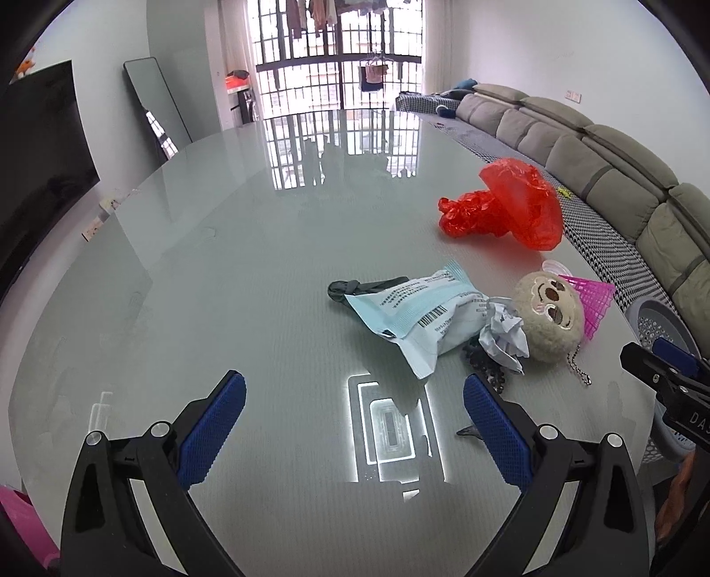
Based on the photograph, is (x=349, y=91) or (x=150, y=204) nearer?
(x=150, y=204)

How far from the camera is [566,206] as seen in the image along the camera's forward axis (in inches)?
36.93

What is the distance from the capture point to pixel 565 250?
0.879 ft

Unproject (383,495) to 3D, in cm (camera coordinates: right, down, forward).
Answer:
(1.6, 11.2, 12.5)

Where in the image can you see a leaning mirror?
[155, 116]

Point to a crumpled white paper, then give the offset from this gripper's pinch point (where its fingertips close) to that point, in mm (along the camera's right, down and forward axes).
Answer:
(506, 333), offset (94, -12, 19)

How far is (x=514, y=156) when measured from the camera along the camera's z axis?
4.598ft

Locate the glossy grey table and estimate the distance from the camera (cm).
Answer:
[222,275], 25.1 cm

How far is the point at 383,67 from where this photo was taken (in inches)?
89.56

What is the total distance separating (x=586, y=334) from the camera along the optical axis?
0.167 m

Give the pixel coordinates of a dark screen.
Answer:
(40, 178)

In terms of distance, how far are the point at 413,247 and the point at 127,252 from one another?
408 millimetres

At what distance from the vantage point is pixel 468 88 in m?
2.158

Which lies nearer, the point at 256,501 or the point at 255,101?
the point at 256,501

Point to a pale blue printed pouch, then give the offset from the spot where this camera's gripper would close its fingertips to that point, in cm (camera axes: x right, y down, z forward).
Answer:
[417,311], offset (3.8, -2.6, 3.4)

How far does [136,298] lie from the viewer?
235 millimetres

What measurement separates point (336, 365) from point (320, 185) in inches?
11.39

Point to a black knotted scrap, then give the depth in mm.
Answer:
(355, 286), 211 mm

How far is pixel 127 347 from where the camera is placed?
19.2 centimetres

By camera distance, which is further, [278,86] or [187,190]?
[278,86]

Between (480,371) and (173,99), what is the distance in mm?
2502

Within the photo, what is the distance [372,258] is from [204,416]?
21.0 centimetres

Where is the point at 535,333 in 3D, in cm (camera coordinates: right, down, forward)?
(12.0, 2.4, 15.3)
